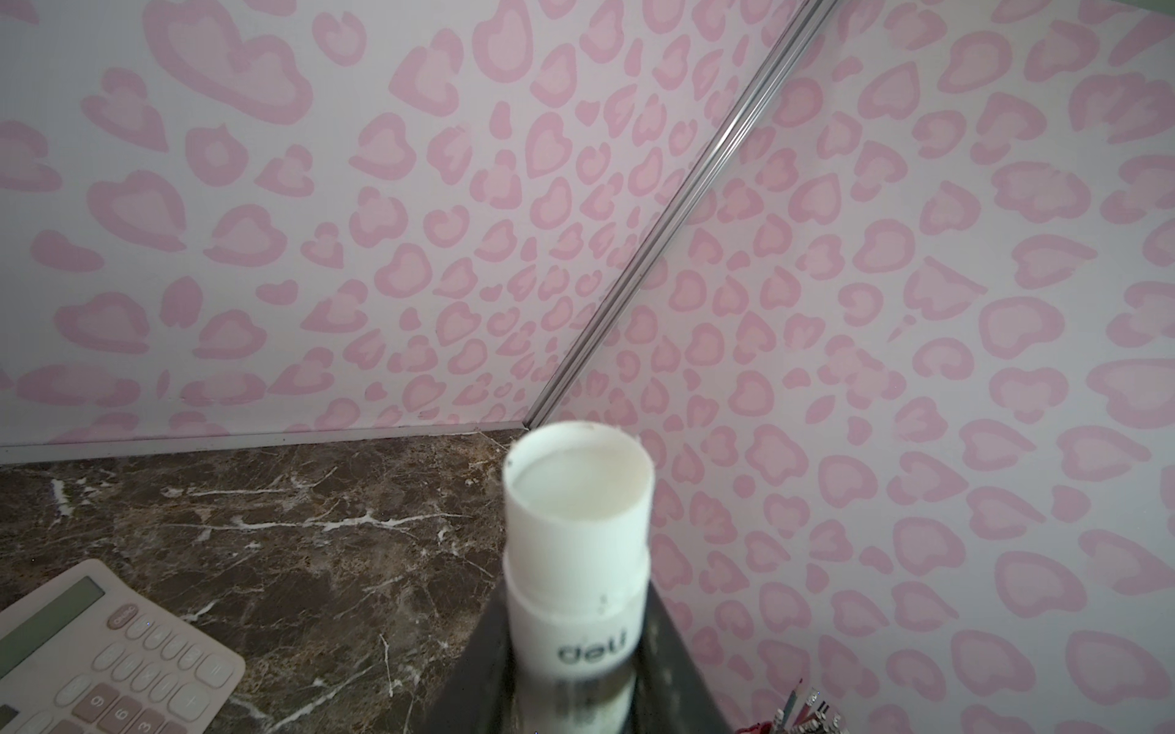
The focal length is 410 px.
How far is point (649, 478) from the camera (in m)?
0.06
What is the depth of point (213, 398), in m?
0.47
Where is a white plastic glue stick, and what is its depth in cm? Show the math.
Pixel: (581, 592)
Opposite edges: (505, 551), (648, 551)
Span in the image = 648 − 505 = 143 px
True span ≈ 2.2 cm
Depth = focal length × true span / span in the image = 410 × 2.2 / 143 = 6.3 cm
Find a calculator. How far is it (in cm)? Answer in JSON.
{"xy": [104, 663], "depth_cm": 28.9}
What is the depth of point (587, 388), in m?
0.86
